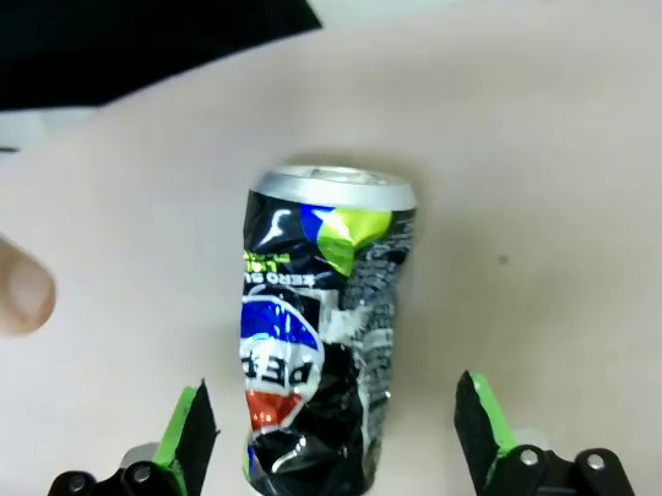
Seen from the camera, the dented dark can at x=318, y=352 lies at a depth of 12.6 cm.
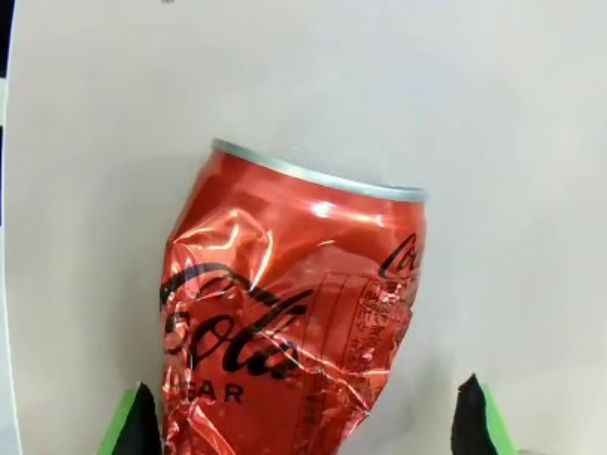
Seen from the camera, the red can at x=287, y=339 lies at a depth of 10.4 cm.
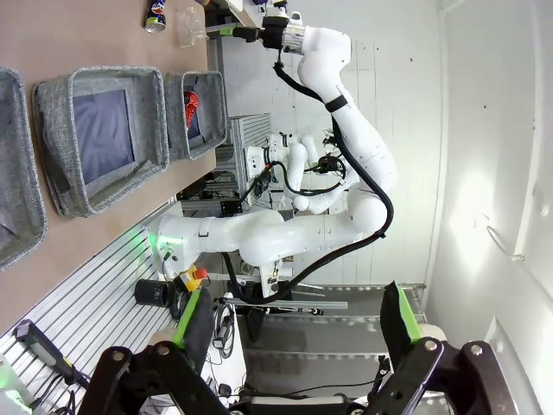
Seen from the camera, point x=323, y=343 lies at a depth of 354.6 cm.
